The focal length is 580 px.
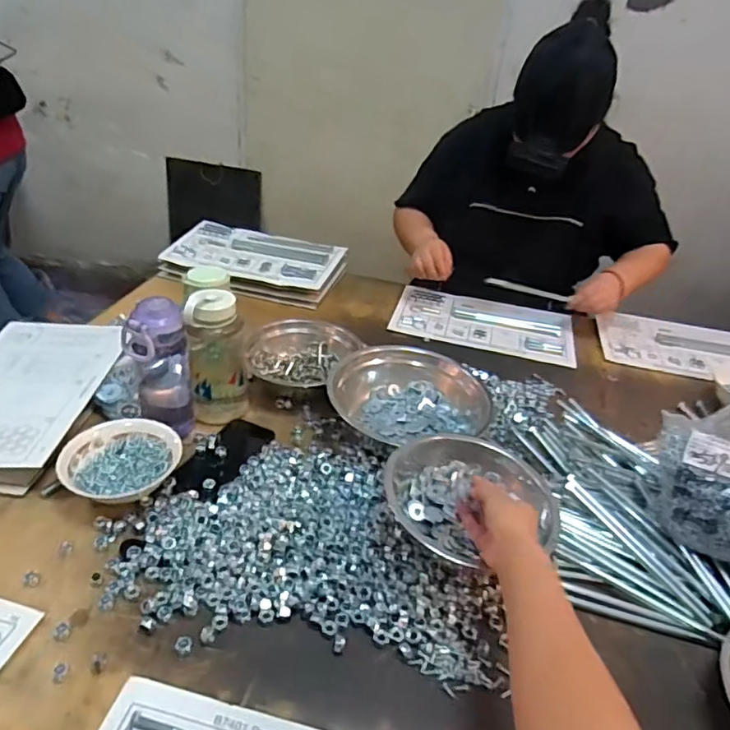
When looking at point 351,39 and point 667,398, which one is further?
point 351,39

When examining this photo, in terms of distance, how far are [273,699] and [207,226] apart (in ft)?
3.714

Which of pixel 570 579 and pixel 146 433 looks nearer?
pixel 570 579

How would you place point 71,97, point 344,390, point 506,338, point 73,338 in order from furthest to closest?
point 71,97
point 506,338
point 73,338
point 344,390

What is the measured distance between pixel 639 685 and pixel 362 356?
545 mm

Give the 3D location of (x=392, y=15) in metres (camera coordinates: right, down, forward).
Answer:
(0.102, -1.301, 2.164)

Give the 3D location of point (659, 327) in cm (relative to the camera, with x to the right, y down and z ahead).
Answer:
(67.0, -8.5, 132.4)

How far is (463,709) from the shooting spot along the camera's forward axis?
1.888 feet

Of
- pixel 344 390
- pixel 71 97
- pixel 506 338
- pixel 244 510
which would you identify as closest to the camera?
pixel 244 510

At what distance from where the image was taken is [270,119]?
2.397m

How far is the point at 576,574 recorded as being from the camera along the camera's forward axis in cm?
73.6

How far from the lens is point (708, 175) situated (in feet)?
5.755

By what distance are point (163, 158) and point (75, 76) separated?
1.362 ft

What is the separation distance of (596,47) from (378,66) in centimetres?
144.9

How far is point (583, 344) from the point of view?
123.1cm

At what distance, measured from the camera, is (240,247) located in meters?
1.384

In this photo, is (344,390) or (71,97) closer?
(344,390)

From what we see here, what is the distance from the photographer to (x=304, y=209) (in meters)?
2.594

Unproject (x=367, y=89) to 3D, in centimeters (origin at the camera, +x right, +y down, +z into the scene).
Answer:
(0.8, -111.5, 235.4)

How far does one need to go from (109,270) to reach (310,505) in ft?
7.180

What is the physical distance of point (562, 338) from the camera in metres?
1.229

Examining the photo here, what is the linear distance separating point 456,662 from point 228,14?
2.106 metres

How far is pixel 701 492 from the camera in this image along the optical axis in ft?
2.245
